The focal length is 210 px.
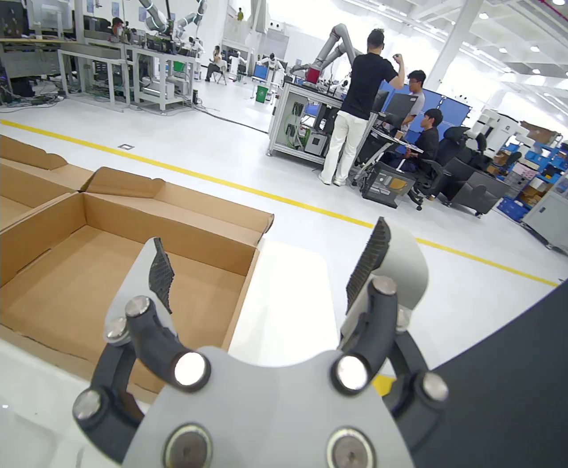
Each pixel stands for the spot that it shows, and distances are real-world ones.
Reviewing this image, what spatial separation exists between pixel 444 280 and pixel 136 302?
7.795ft

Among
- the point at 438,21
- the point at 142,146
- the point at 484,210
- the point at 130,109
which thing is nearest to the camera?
the point at 142,146

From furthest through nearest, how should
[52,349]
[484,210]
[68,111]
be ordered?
[484,210] → [68,111] → [52,349]

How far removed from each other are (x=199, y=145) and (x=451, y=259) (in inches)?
123.19

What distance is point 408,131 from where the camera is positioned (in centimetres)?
272.5

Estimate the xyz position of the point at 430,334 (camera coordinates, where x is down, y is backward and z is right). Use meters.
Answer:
(0.697, -1.331, 1.051)

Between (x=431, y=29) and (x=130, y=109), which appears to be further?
(x=431, y=29)

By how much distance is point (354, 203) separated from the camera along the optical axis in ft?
8.313

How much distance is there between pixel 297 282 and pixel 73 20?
5.214 metres

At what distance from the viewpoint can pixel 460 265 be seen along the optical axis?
2.043 meters

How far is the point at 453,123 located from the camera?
3888mm

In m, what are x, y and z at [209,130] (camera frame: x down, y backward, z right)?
(-1.465, -3.145, -0.929)

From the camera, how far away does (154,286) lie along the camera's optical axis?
9.3 centimetres

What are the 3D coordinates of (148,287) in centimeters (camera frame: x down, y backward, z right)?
(2.4, -8.8, -5.1)

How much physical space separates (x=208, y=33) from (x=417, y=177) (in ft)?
19.273

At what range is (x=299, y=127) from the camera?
9.556 feet

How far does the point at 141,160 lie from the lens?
2.071 m

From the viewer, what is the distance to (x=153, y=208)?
0.398 metres

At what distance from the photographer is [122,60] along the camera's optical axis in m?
2.820

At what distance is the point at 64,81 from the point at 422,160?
17.047 ft

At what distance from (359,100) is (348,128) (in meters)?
0.298

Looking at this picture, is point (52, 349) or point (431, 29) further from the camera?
point (431, 29)

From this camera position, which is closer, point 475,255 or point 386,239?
point 386,239
